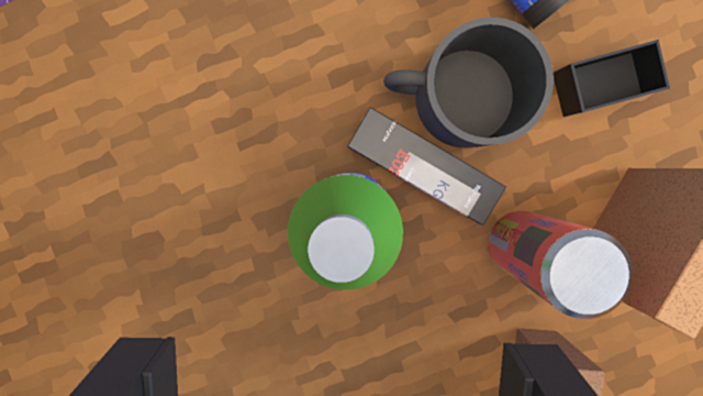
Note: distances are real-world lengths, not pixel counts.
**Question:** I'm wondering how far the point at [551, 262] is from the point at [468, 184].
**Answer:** Roughly 11.9 centimeters.

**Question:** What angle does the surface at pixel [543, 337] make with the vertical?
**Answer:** Roughly 0°.

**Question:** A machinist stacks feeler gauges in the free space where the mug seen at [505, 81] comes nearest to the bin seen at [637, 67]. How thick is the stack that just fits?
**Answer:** Roughly 3.0 centimeters.

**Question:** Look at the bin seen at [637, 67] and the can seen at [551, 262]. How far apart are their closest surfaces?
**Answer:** Roughly 8.1 centimeters.

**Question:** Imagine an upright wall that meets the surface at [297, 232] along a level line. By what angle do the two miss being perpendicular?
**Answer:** Roughly 63°.

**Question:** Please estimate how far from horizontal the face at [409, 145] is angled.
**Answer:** Roughly 0°.

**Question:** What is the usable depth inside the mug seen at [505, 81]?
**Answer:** Roughly 7.8 centimeters.

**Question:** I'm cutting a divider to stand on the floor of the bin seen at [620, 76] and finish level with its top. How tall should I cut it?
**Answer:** Roughly 3.6 centimeters.

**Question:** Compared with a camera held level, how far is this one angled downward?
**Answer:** Roughly 86°.

